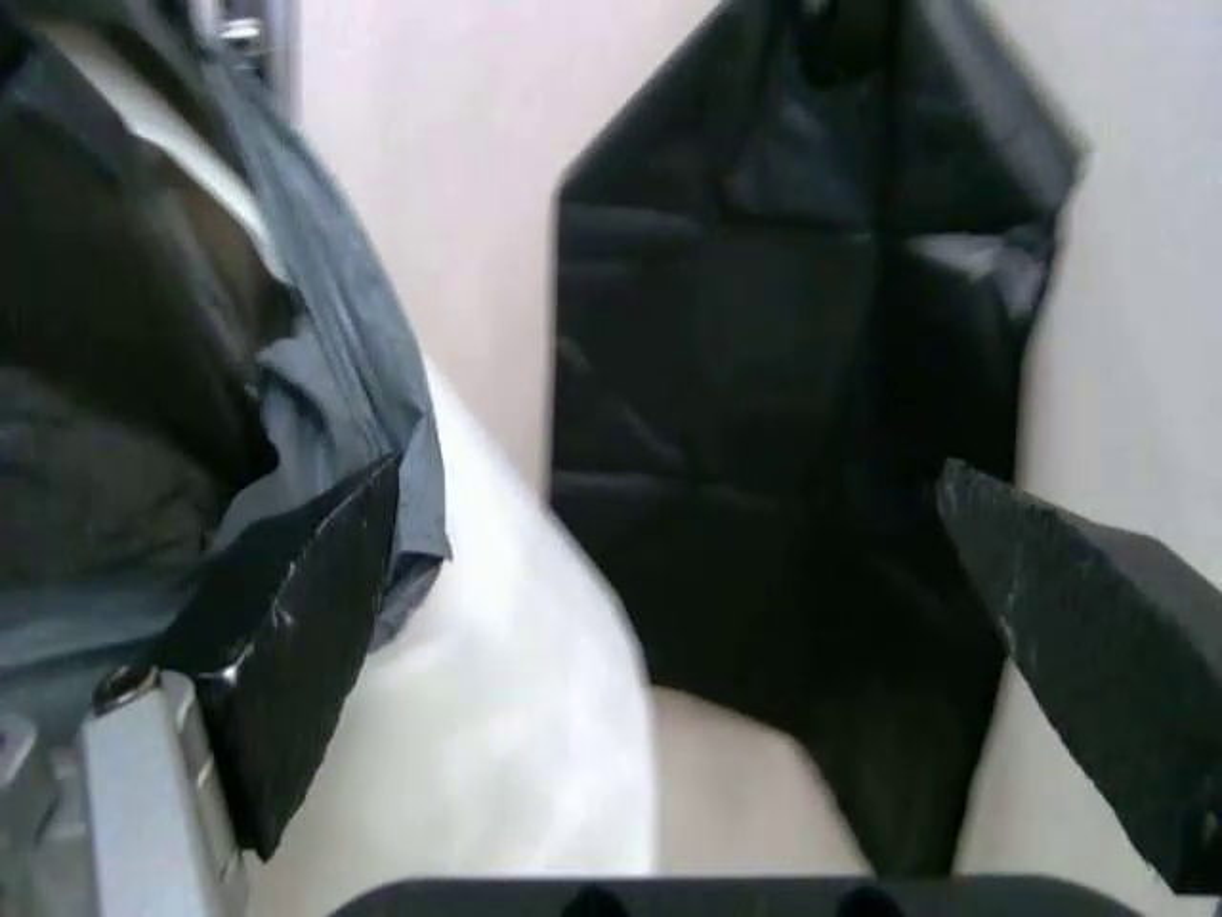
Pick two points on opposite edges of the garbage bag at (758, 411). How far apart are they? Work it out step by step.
Actual size ≈ 24.1 cm
Endpoints: (556, 381), (1013, 450)
Size in the image = √((1013 - 556)² + (450 - 381)²) = 462 px
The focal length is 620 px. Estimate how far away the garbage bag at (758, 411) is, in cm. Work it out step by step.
Depth = focal length · actual size / size in the image = 620 · 24.1 / 462 = 32.3 cm
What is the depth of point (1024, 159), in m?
0.232
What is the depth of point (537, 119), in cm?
47.7
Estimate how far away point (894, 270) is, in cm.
30.4
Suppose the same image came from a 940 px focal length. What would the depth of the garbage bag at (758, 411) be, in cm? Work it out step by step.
Depth = focal length · actual size / size in the image = 940 · 24.1 / 462 = 49.0 cm
